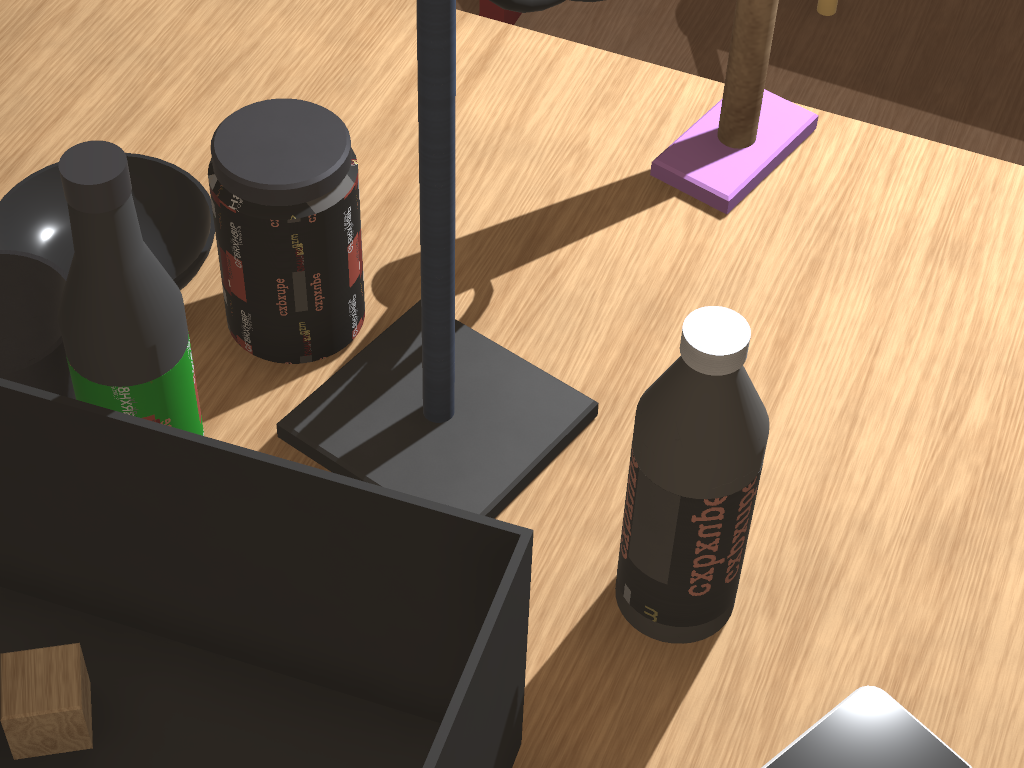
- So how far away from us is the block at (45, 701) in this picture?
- 84 cm
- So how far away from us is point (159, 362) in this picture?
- 87 cm
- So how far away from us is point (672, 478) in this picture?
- 83 cm
